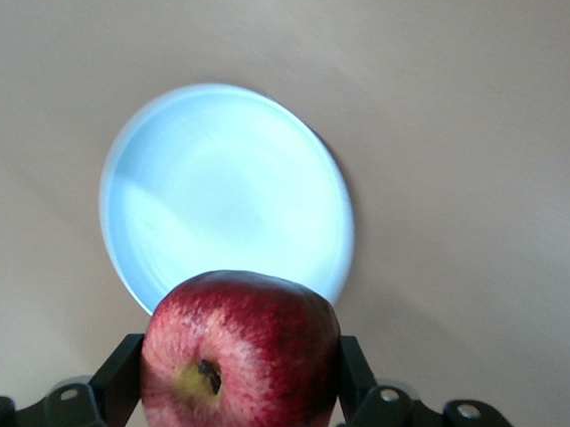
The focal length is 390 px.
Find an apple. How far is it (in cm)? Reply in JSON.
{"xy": [238, 375], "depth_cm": 11.7}
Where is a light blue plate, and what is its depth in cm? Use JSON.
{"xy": [218, 181], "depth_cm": 30.5}
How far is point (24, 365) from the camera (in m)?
0.412
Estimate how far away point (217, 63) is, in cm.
29.3
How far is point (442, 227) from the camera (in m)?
0.268
